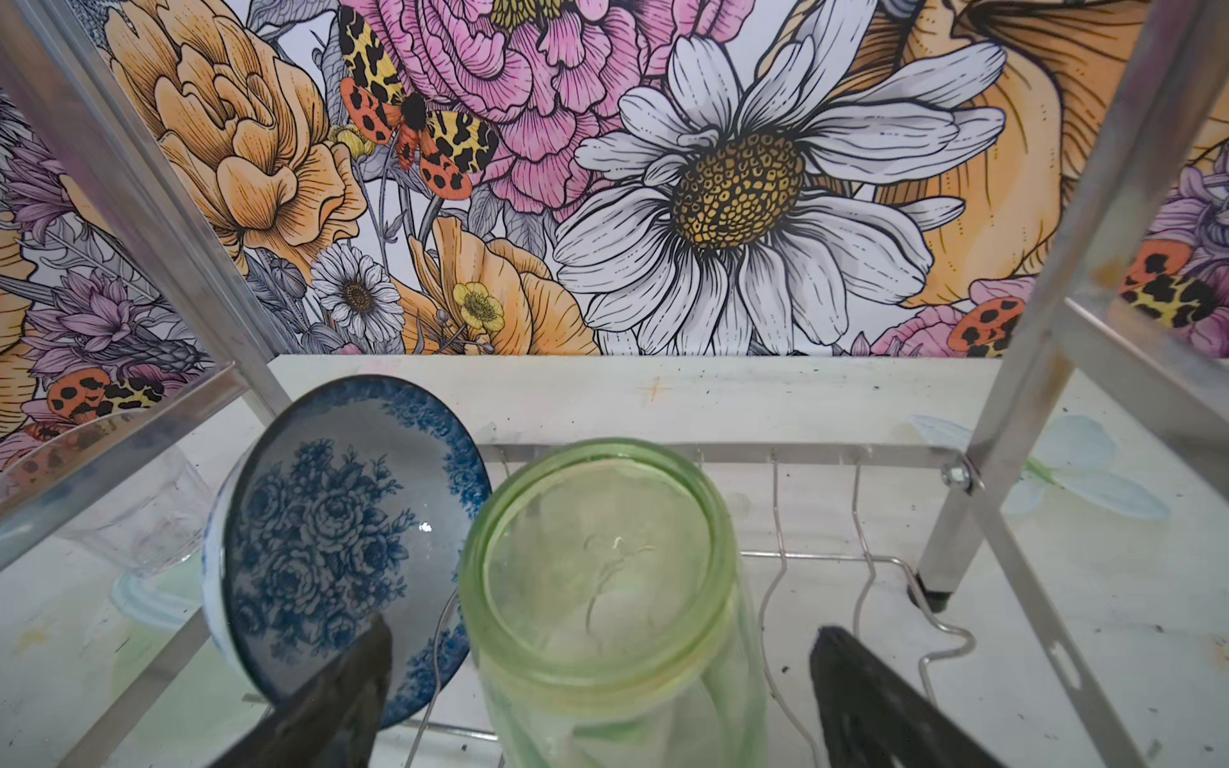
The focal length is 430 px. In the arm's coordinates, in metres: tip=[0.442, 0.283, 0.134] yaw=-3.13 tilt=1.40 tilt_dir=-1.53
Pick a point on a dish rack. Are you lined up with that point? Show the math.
Dish rack: pixel (1082, 329)
Going straight down, the gripper lands at: (597, 653)
Gap right in the image ≈ 0.135 m
Gap up in the image ≈ 0.057 m
Image right, in the arm's axes = (cos(yaw), sin(yaw)) = (cos(-3.13), sin(-3.13)) = (-1.000, -0.012)
Image up, in the arm's axes = (-sin(yaw), cos(yaw)) = (0.012, -1.000)
Move = gap right × image right + gap up × image up = 0.135 × (-1.000, -0.012) + 0.057 × (0.012, -1.000) = (-0.134, -0.059) m
Goal = tip + move = (0.442, 0.283) + (-0.134, -0.059) = (0.308, 0.224) m
Length of the move = √((-0.134)² + (-0.059)²) = 0.146 m
Lined up (within 0.02 m)? 0.146 ≥ 0.02, so no
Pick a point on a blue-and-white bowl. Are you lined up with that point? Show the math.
Blue-and-white bowl: pixel (356, 491)
Going straight down, the gripper lands at: (597, 653)
Gap right in the image ≈ -0.118 m
Gap up in the image ≈ 0.093 m
Image right, in the arm's axes = (cos(yaw), sin(yaw)) = (cos(-3.13), sin(-3.13)) = (-1.000, -0.012)
Image up, in the arm's axes = (-sin(yaw), cos(yaw)) = (0.012, -1.000)
Move = gap right × image right + gap up × image up = -0.118 × (-1.000, -0.012) + 0.093 × (0.012, -1.000) = (0.119, -0.092) m
Goal = tip + move = (0.442, 0.283) + (0.119, -0.092) = (0.561, 0.191) m
Length of the move = √(0.119² + (-0.092)²) = 0.150 m
Lined up (within 0.02 m)? 0.150 ≥ 0.02, so no
